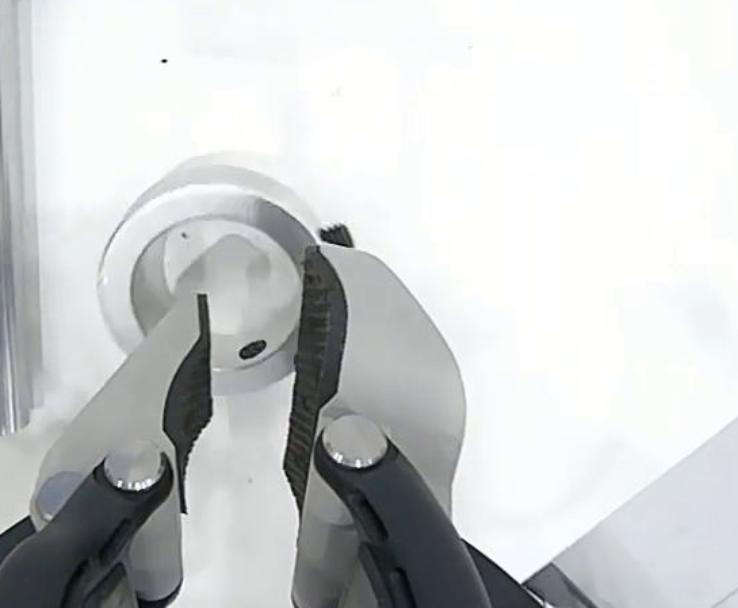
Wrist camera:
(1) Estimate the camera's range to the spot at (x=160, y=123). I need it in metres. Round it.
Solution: I'd say 0.14 metres.
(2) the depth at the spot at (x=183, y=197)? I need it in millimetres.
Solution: The camera is 135 millimetres from the spot at (x=183, y=197).
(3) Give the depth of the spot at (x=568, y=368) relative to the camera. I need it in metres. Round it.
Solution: Estimated at 0.16 metres.
